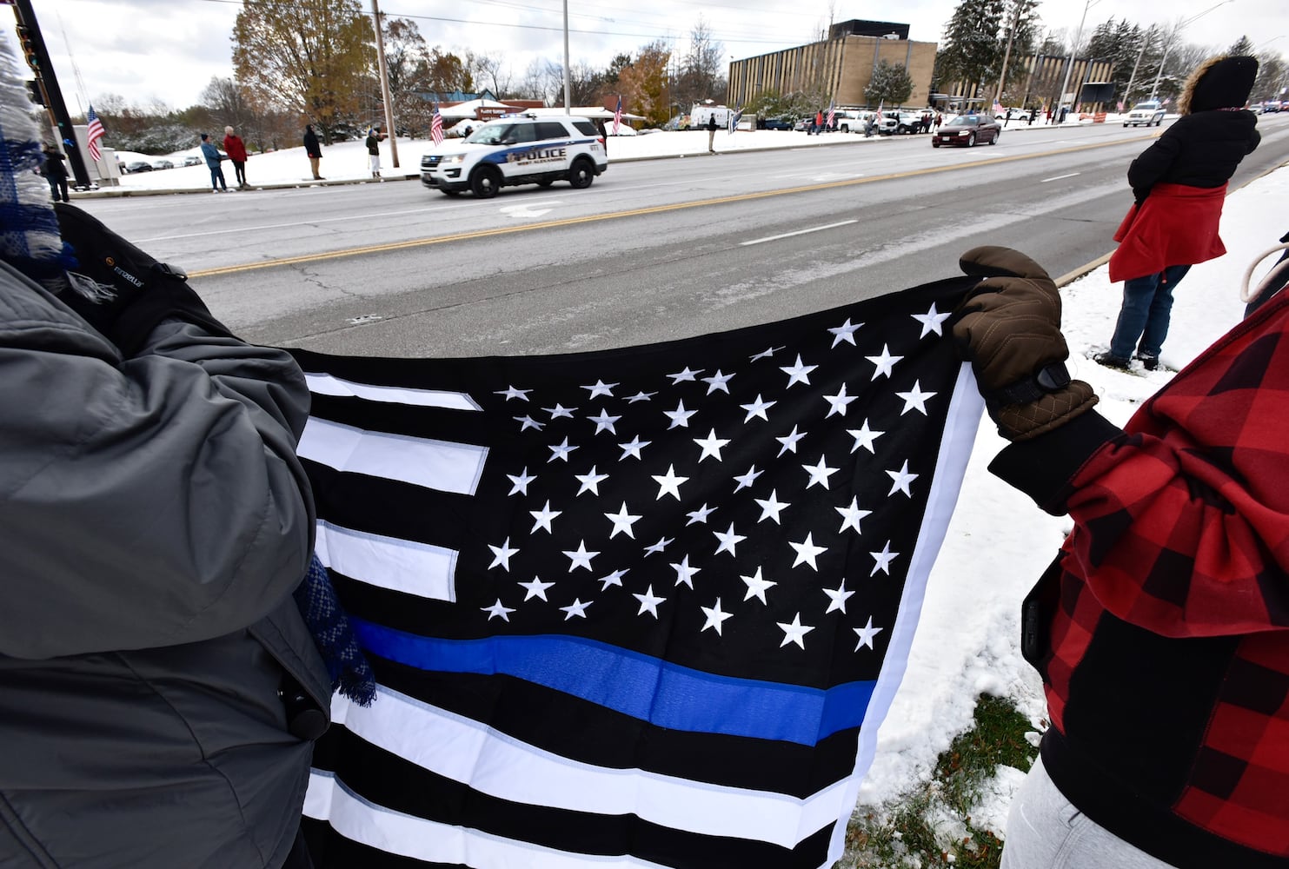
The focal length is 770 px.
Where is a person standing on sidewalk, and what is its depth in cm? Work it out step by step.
Pixel: (1179, 204)
Opposite edges: (1117, 367), (1235, 57)
Size in the image = sqrt((1235 - 1117)^2 + (367 - 57)^2) = 332 px
True size ≈ 162.0 cm
Distance from the camera = focal length * true size / size in the image = 770 * 162.0 / 332 = 375.7 cm
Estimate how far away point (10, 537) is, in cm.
96.2
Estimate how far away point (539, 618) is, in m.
1.694
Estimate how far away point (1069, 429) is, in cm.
124.2
